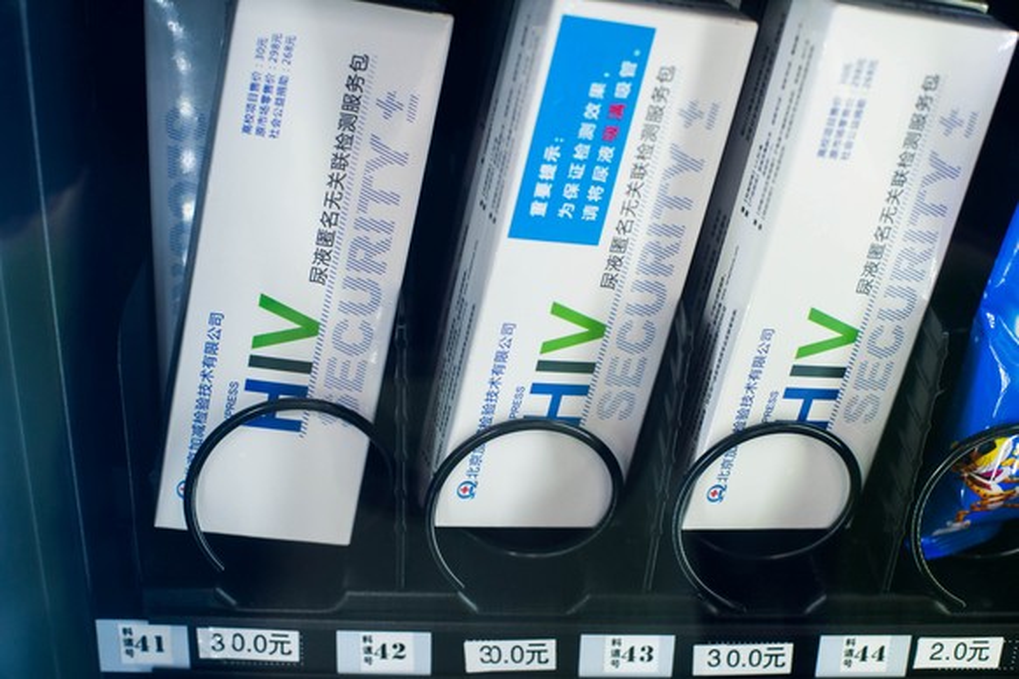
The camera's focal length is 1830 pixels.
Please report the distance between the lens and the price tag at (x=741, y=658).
Depth: 70.0 centimeters.
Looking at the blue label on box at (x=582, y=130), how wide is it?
Just about 3.2 centimeters.
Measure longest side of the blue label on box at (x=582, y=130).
That's around 7.9 centimeters.
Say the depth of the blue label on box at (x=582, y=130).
Roughly 63.4 centimeters from the viewpoint.
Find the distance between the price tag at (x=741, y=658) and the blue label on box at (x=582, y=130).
Roughly 21.5 centimeters.
